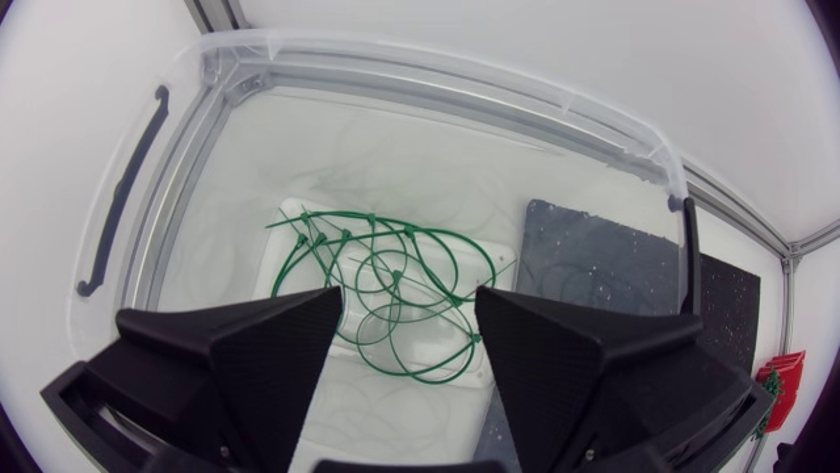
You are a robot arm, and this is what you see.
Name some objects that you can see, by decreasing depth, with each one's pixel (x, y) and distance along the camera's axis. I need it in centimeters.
clear plastic bin: [572, 197]; 28.6 cm
dark gray mat: [566, 255]; 25.2 cm

